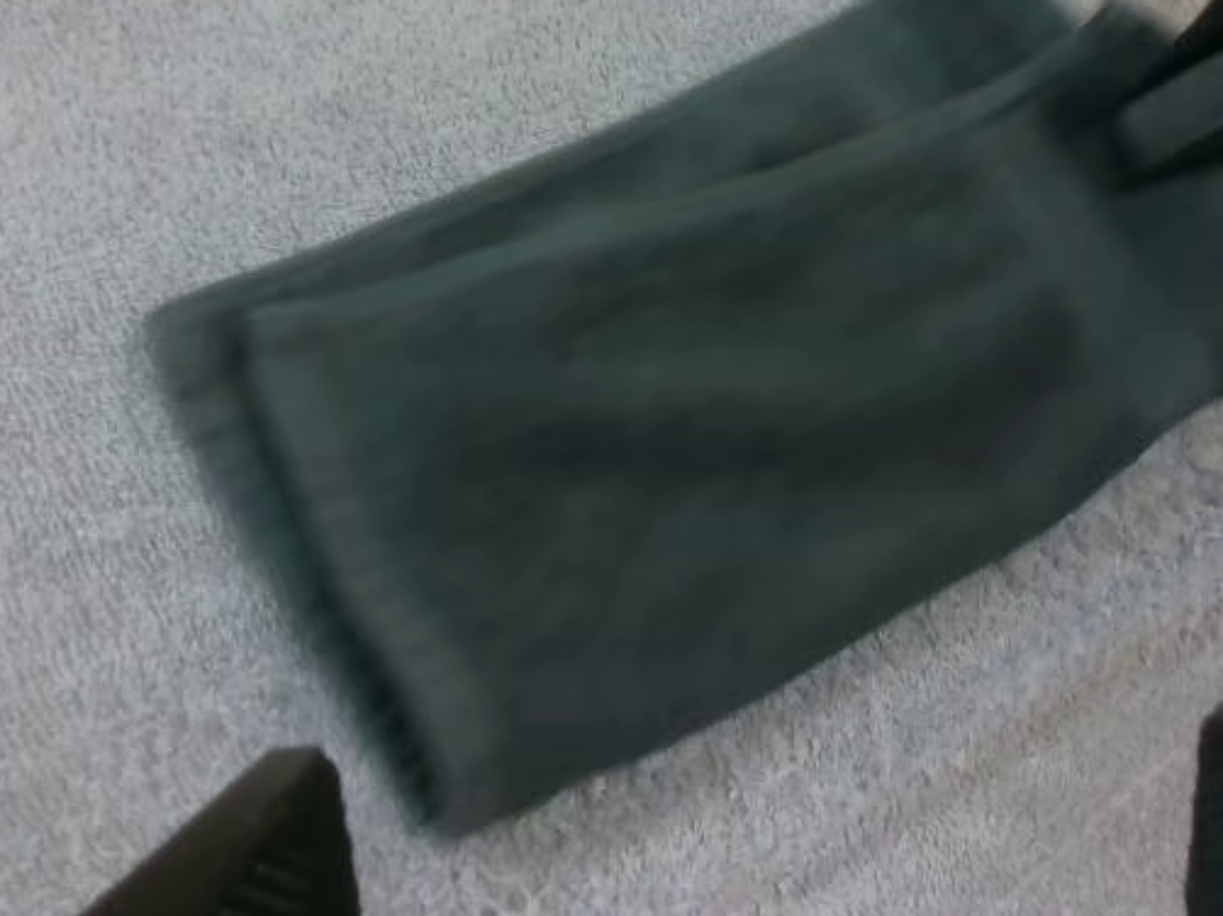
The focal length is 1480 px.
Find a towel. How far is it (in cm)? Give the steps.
Location: (741, 434)
Endpoints: (646, 113), (884, 620)
Size in the image = sqrt((884 - 646)**2 + (620 - 113)**2) = 560 px
Actual size ~ 15.3 cm
Distance from the camera = focal length * actual size / size in the image = 1480 * 15.3 / 560 = 40.4 cm
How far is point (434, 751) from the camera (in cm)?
32.1
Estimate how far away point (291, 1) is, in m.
0.39
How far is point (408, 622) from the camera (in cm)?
33.0
